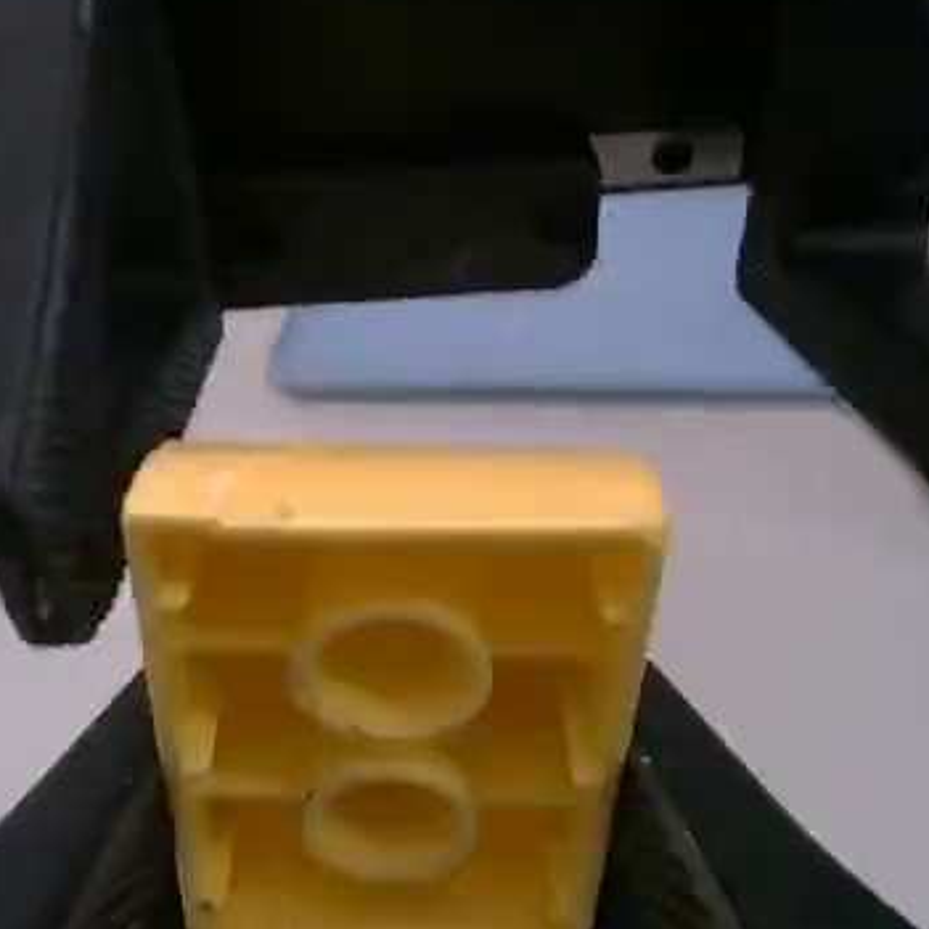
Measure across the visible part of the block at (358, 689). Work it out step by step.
Real size ≈ 3.3 cm
Opposite edges: (146, 689), (639, 689)
Apparent size = 639 - 146 = 493 px
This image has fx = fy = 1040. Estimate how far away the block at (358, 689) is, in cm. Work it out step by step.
Depth = focal length * real size / apparent size = 1040 * 3.3 / 493 = 7.0 cm
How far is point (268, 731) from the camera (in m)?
0.072
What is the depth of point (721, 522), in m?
0.489
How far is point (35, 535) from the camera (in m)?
0.062
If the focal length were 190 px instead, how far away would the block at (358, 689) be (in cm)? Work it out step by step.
Depth = focal length * real size / apparent size = 190 * 3.3 / 493 = 1.3 cm
